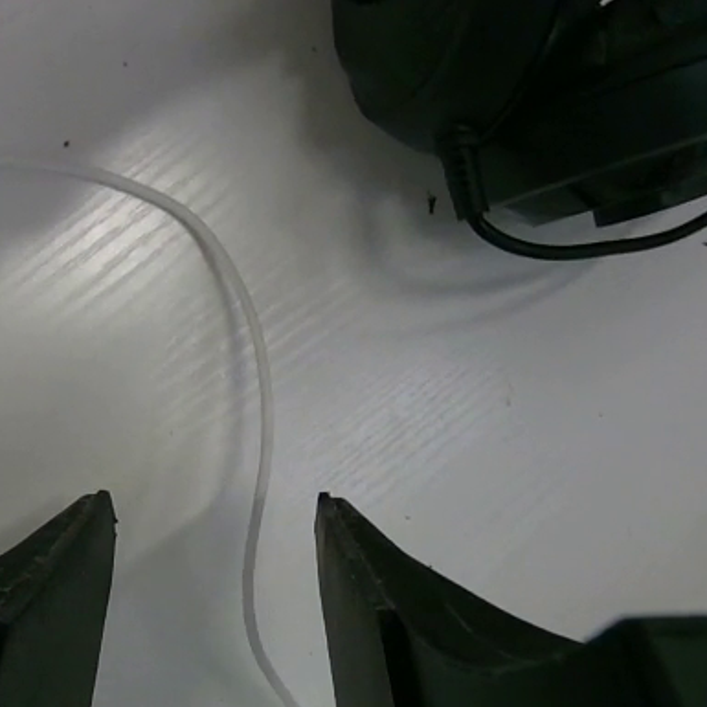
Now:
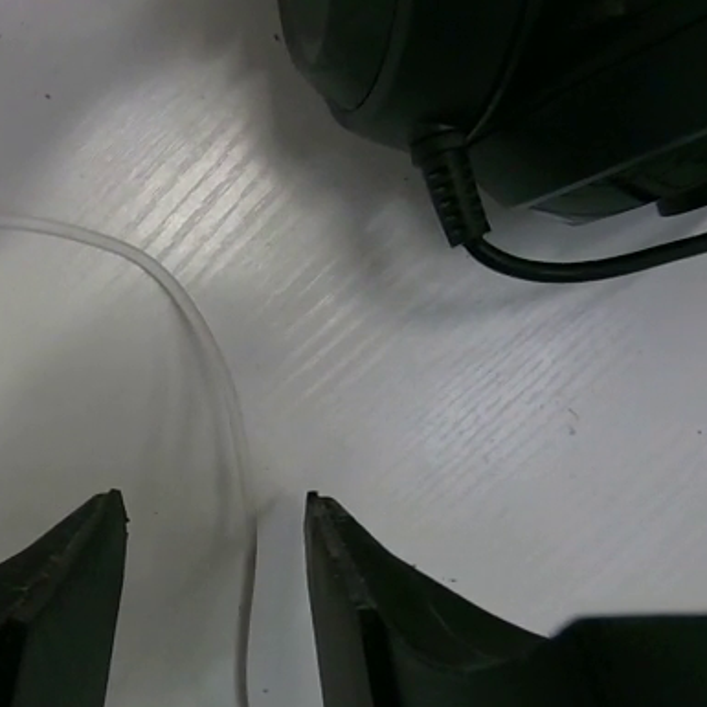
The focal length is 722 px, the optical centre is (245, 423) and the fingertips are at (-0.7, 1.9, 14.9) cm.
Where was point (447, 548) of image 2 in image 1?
[405, 488]
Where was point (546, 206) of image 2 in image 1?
[520, 205]
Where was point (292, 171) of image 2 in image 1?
[316, 160]
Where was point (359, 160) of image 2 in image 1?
[369, 158]
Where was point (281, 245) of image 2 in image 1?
[298, 219]
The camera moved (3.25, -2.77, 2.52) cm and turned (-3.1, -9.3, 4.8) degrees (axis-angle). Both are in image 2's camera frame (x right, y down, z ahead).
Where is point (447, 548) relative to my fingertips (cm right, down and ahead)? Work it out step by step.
Same point in image 1: (405, 488)
Lens distortion: small
Without the rotation = (405, 488) rotated by (3.1, 9.3, -4.8) degrees = (536, 432)
Disparity in y = 432 - 548 = -116 px
Pixels from centre = 432 - 423 = 9 px
Depth = (focal length * move down - pixels from centre * move ahead) / disparity = (722 * (-2.77) - 9 * 2.52) / (-116) = (-1999.94 - 22.68) / (-116) = -2022.62 / (-116) = 17.4 cm
Right of the camera = (x - centre x) * depth / focal length = (447 - 245) * 17.4 / 722 = 4.9 cm
Down from the camera = (y - centre y) * depth / focal length = (548 - 423) * 17.4 / 722 = 3.0 cm
From the fingertips = (right, down, depth) - fingertips = (4.9, 3.0, 17.4) - (-0.7, 1.9, 14.9) = (5.6, 1.1, 2.5) cm
Between the fingers? no
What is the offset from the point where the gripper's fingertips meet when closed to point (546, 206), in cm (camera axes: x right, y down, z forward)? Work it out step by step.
Same point in image 1: (520, 205)
Lens distortion: small
Without the rotation = (520, 205) rotated by (3.1, 9.3, -4.8) degrees = (648, 112)
Disparity in x = 648 - 546 = 102 px
Pixels from centre = 648 - 245 = 403 px
Depth = (focal length * move right - pixels from centre * move ahead) / disparity = (722 * 3.25 - 403 * 2.52) / 102 = (2346.5 - 1015.56) / 102 = 1330.94 / 102 = 13.0 cm
Right of the camera = (x - centre x) * depth / focal length = (546 - 245) * 13.0 / 722 = 5.4 cm
Down from the camera = (y - centre y) * depth / focal length = (206 - 423) * 13.0 / 722 = -3.9 cm
From the fingertips = (right, down, depth) - fingertips = (5.4, -3.9, 13.0) - (-0.7, 1.9, 14.9) = (6.1, -5.8, -1.9) cm
Between the fingers? no
